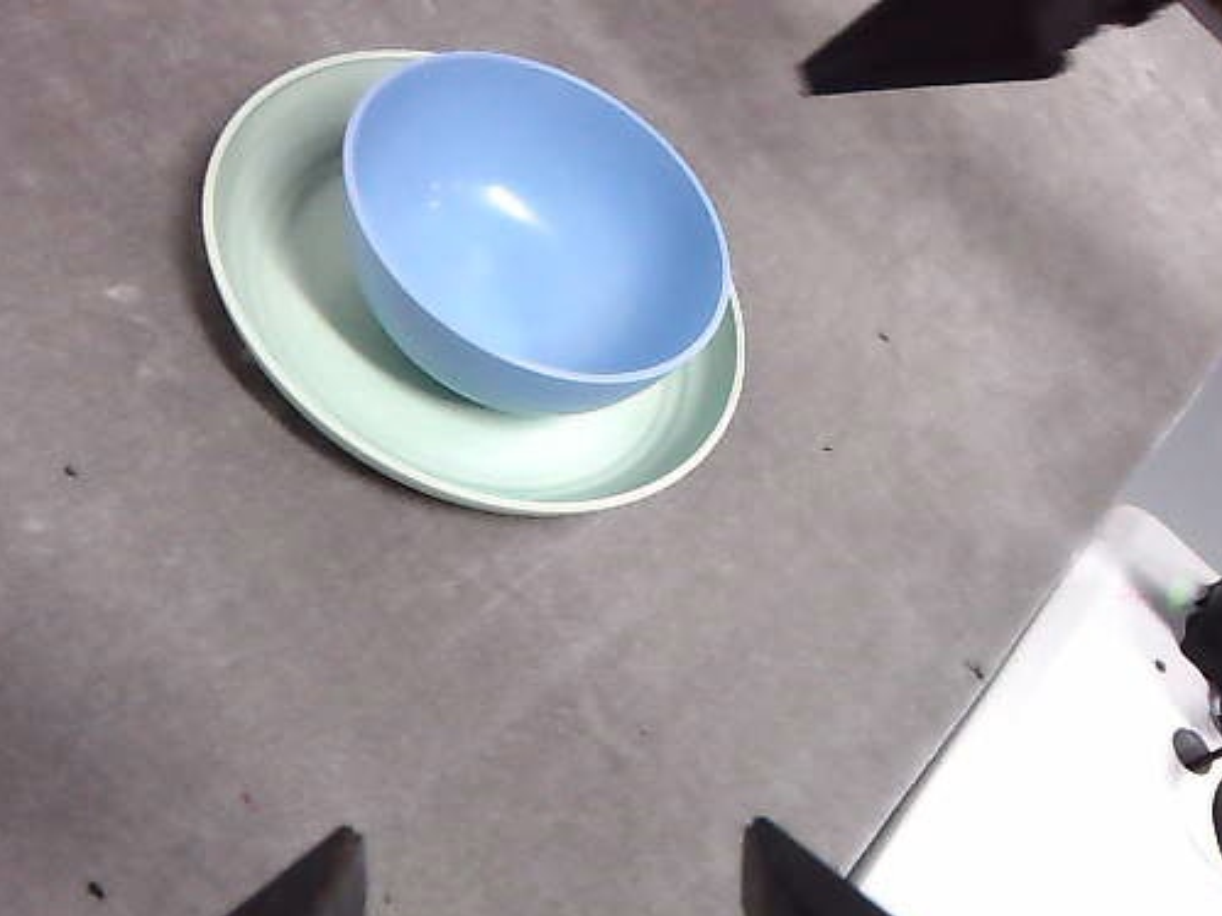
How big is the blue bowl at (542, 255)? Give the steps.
True size: about 13.5 cm
Opposite edges: (415, 65), (632, 391)
Apparent size = sqrt((632 - 415)^2 + (391 - 65)^2) = 392 px
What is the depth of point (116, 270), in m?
0.36
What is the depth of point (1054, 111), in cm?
65.9
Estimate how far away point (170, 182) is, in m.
0.39
